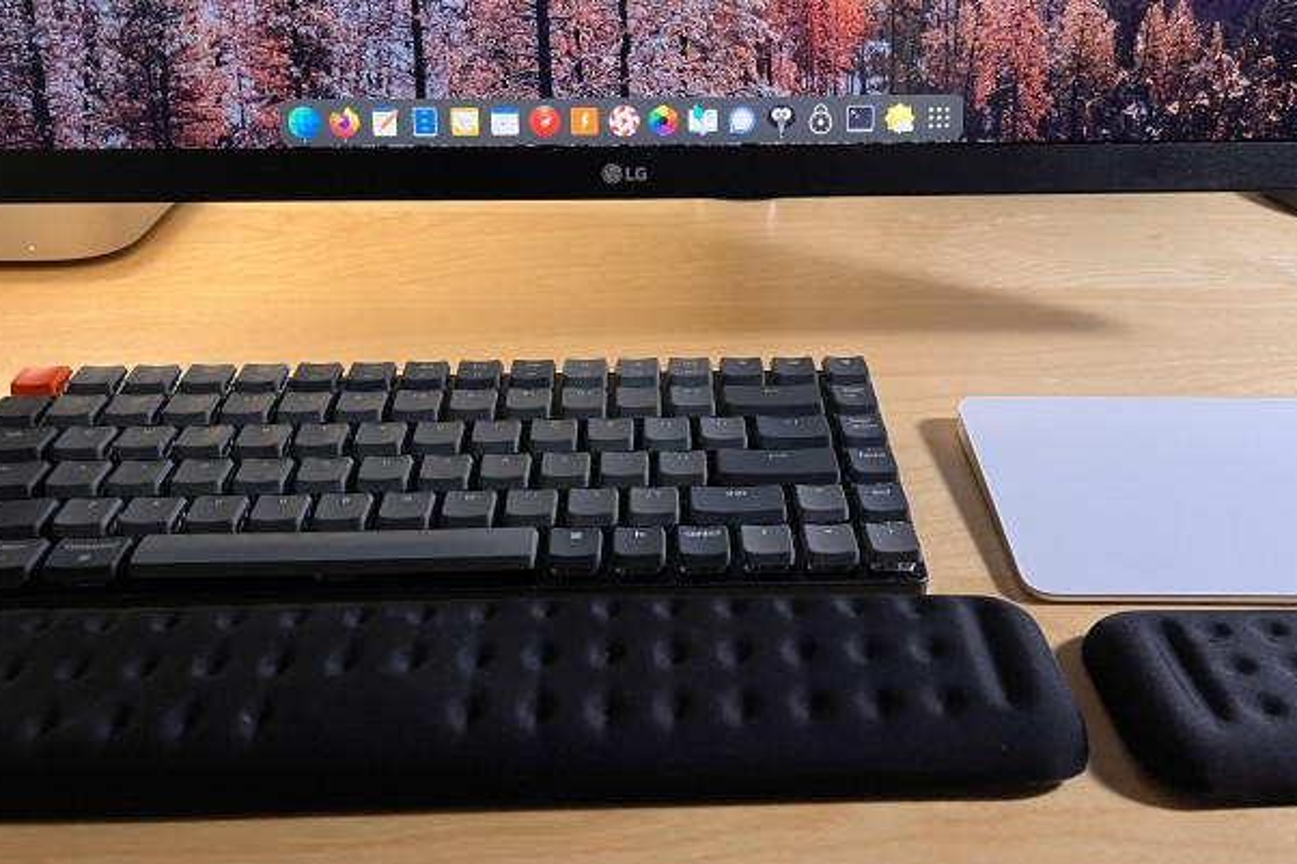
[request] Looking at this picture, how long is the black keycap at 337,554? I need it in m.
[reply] It comes to about 0.115 m.
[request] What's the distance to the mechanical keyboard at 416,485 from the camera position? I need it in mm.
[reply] It's 657 mm away.
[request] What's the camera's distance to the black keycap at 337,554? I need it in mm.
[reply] It's about 624 mm away.
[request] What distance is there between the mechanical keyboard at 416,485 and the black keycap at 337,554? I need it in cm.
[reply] Roughly 4.2 cm.
